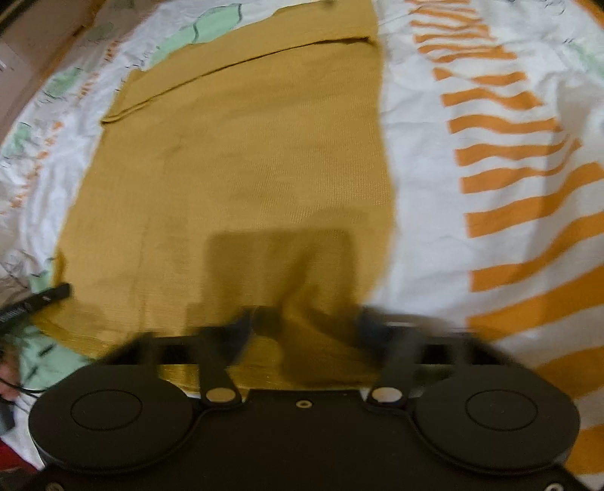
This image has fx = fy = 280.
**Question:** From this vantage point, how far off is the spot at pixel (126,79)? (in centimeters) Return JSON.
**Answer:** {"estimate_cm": 37.4}

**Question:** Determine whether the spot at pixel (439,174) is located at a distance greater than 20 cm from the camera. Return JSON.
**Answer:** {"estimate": false}

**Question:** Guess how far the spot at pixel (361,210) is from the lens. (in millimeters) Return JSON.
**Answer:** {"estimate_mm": 164}

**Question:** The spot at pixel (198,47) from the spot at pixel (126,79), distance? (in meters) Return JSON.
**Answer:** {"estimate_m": 0.165}

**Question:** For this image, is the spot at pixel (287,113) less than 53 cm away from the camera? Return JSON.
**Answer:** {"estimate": true}

